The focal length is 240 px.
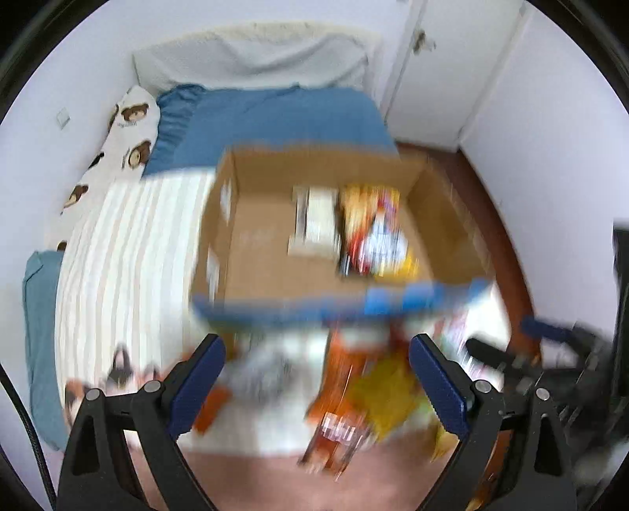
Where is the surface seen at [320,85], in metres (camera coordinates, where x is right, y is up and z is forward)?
(0.035, 1.079, 1.168)

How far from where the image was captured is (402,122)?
1.559 meters

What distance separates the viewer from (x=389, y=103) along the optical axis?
140.4cm

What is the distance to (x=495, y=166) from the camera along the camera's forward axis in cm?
138.6

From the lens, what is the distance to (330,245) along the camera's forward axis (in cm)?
35.3

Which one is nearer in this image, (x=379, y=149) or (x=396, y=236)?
(x=396, y=236)

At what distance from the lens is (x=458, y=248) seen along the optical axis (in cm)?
29.6

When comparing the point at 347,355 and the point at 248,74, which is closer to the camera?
the point at 347,355

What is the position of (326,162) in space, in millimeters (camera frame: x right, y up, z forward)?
(19, 159, 355)

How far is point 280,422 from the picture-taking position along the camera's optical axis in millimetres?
252

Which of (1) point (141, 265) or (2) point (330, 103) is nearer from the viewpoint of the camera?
(1) point (141, 265)

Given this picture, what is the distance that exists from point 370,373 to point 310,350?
80 mm

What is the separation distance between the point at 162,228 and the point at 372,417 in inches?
16.37

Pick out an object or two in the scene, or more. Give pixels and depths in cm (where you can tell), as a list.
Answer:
- striped white cover (130, 251): 31.7 cm
- open cardboard box (259, 251): 34.4 cm
- bear-print pillow (130, 130): 75.9 cm
- white pack (316, 224): 35.1 cm
- white door (440, 66)
- blue blanket (283, 117): 98.5 cm

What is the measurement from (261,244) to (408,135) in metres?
1.893

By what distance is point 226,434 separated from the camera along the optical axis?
23.6cm

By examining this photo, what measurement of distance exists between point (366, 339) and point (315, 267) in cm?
12.1

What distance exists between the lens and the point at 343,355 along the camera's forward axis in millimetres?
281
